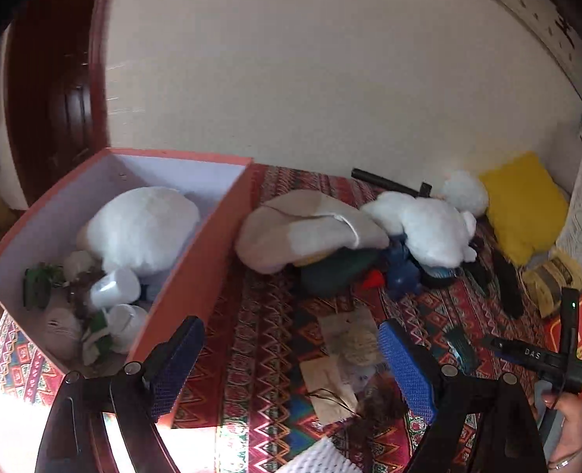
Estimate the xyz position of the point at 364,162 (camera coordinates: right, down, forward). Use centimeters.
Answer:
(20.6, -21.1, 63.6)

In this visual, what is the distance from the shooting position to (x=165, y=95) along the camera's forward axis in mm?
522

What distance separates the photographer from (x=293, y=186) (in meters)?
0.533

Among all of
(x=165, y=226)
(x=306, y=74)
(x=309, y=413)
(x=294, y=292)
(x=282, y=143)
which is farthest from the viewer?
(x=282, y=143)

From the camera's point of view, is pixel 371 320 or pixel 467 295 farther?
pixel 467 295

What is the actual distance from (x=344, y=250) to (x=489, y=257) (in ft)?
1.575

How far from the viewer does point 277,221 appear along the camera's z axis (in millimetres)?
317

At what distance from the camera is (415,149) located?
0.587m

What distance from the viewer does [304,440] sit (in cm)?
17.3

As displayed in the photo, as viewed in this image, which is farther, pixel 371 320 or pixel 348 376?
pixel 371 320

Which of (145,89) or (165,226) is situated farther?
(145,89)

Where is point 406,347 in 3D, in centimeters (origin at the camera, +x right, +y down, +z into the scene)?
(4.5, 4.2, 7.8)

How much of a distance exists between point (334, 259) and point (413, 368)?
0.833 feet

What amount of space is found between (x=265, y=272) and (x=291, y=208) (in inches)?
4.83

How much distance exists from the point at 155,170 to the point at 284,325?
30.6 cm

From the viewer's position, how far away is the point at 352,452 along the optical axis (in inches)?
6.38

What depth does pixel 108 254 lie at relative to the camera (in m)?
0.235

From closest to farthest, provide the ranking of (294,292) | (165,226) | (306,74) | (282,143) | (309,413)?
1. (309,413)
2. (165,226)
3. (294,292)
4. (306,74)
5. (282,143)

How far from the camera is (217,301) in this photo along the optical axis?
10.92 inches

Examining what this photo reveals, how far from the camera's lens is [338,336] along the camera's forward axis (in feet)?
0.901

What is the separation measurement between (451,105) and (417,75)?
0.132 m

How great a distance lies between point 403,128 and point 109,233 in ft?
2.232

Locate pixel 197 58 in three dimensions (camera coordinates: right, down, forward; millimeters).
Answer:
(-234, -461, 460)
